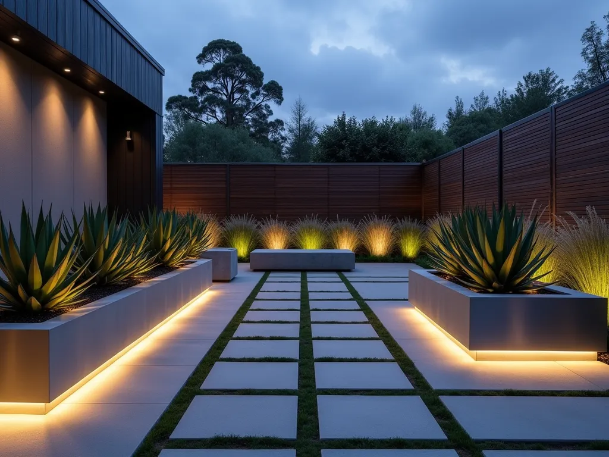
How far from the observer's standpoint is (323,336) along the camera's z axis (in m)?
3.67

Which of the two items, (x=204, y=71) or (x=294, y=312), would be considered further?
(x=204, y=71)

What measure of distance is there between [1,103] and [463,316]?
17.8ft

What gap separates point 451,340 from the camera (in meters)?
3.61

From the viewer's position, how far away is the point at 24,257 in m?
2.49

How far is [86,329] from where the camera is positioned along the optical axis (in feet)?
8.28

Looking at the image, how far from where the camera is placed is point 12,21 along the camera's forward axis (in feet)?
14.4

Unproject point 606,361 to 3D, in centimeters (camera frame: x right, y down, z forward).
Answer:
(210, 92, 303)

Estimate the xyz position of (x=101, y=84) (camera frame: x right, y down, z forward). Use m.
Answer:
(-3.11, -2.20, 6.70)

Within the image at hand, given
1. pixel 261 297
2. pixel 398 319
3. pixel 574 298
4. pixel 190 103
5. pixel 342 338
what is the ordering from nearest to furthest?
pixel 574 298 < pixel 342 338 < pixel 398 319 < pixel 261 297 < pixel 190 103

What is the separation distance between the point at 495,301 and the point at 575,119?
3.45 metres

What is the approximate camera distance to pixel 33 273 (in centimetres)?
239

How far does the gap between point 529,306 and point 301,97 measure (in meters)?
27.8

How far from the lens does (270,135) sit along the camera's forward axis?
94.9ft

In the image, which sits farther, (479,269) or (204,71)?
(204,71)

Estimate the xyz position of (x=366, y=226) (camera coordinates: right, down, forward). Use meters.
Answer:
(1.45, -0.05, 10.20)

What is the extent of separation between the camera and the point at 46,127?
595 centimetres

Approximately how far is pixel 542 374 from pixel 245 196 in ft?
31.4

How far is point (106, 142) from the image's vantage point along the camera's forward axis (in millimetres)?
7953

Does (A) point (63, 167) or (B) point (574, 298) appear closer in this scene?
(B) point (574, 298)

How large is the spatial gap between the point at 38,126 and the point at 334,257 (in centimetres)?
522

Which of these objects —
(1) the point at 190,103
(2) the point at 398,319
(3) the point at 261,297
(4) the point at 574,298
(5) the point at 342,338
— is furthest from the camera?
(1) the point at 190,103

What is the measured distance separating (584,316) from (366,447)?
2.09 meters
